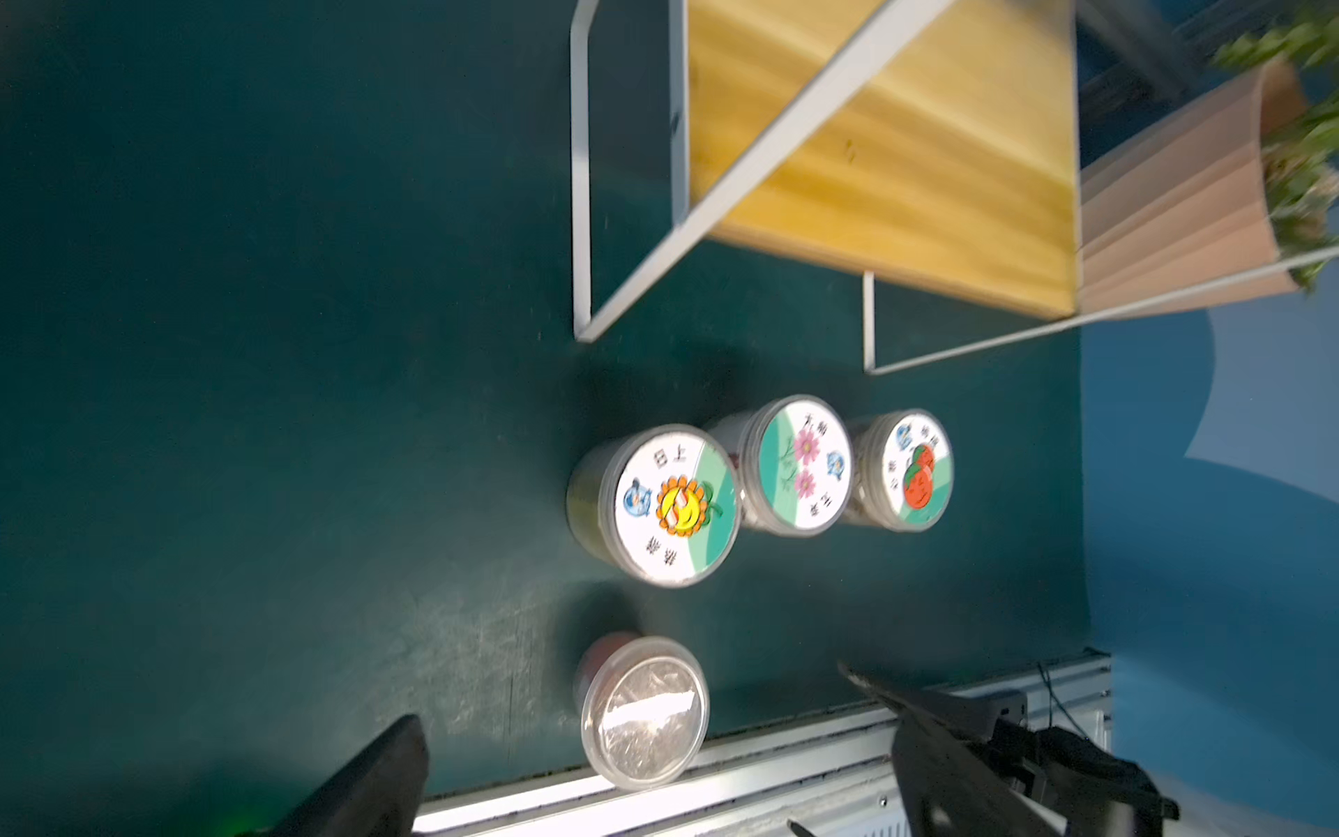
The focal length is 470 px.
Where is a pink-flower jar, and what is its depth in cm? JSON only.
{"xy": [788, 443], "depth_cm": 29.3}
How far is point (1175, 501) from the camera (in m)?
0.560
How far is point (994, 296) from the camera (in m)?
0.273
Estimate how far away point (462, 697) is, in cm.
28.4
